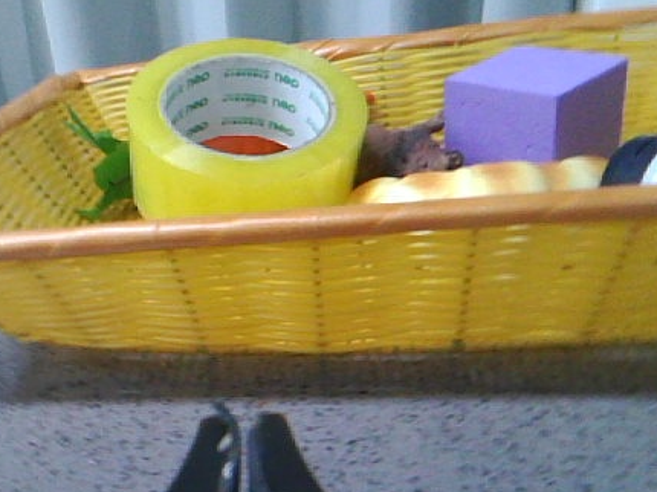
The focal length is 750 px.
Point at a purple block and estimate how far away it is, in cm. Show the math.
Pixel: (535, 100)
Edges: (445, 106), (623, 102)
Apparent size = √((623 - 445)² + (106 - 102)²) = 178 px
Actual size ≈ 8.8 cm
Distance from the camera = focal length × actual size / apparent size = 750 × 8.8 / 178 = 37.1 cm
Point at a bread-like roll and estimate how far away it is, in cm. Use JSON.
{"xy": [478, 184], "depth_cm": 30.1}
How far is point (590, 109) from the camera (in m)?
0.36
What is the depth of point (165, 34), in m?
0.68
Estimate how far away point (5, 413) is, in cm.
27.2
